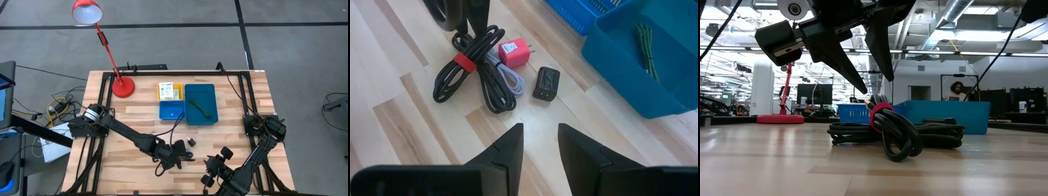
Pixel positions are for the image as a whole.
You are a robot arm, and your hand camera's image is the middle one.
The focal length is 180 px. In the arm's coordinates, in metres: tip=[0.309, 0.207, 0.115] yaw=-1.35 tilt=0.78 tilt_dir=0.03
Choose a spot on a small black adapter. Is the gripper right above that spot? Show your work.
Small black adapter: at (547, 82)
Going straight down, the gripper lands at: (514, 153)
Gap right in the picture ≈ 0.040 m
Gap up in the picture ≈ 0.093 m
Picture right, in the arm's axes = (cos(yaw), sin(yaw)) = (cos(-1.35), sin(-1.35)) = (0.219, -0.976)
Picture up, in the arm's axes = (-sin(yaw), cos(yaw)) = (0.976, 0.219)
Move = gap right · picture right + gap up · picture up = 0.040 · (0.219, -0.976) + 0.093 · (0.976, 0.219) = (0.100, -0.019) m
Target = tip + move = (0.309, 0.207) + (0.100, -0.019) = (0.409, 0.188) m
Distance to move = √(0.100² + (-0.019)²) = 0.102 m
Lined up (within 0.02 m)? 0.102 ≥ 0.02, so no
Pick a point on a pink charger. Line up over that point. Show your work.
Pink charger: at (514, 52)
Going straight down, the gripper lands at: (514, 153)
Gap right in the picture ≈ -0.006 m
Gap up in the picture ≈ 0.140 m
Picture right, in the arm's axes = (cos(yaw), sin(yaw)) = (cos(-1.35), sin(-1.35)) = (0.219, -0.976)
Picture up, in the arm's axes = (-sin(yaw), cos(yaw)) = (0.976, 0.219)
Move = gap right · picture right + gap up · picture up = -0.006 · (0.219, -0.976) + 0.140 · (0.976, 0.219) = (0.135, 0.037) m
Target = tip + move = (0.309, 0.207) + (0.135, 0.037) = (0.444, 0.244) m
Distance to move = √(0.135² + 0.037²) = 0.140 m
Lined up before the move (within 0.02 m)? 0.140 ≥ 0.02, so no
